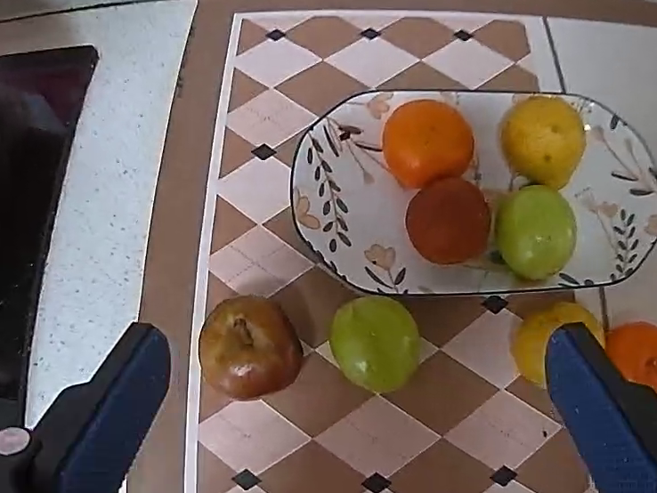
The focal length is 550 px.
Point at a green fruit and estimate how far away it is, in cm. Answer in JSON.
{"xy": [373, 329], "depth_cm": 31.3}
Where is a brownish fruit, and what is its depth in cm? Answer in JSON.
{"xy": [249, 350], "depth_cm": 30.1}
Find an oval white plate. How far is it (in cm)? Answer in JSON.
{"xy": [348, 205], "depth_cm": 39.2}
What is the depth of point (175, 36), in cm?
47.8
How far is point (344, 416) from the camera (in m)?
0.334
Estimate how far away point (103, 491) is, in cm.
7.7
